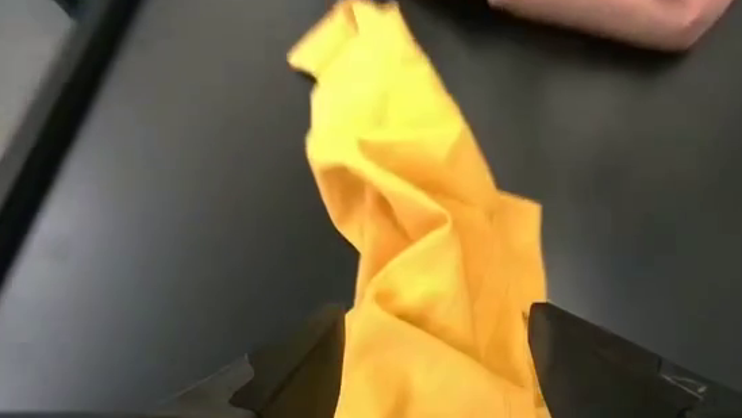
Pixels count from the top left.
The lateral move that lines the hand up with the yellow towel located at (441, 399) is 1.0 cm right.
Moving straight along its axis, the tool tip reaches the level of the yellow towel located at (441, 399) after 7.8 cm.
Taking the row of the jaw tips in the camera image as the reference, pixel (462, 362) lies below it.
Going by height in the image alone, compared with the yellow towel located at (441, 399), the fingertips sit higher.
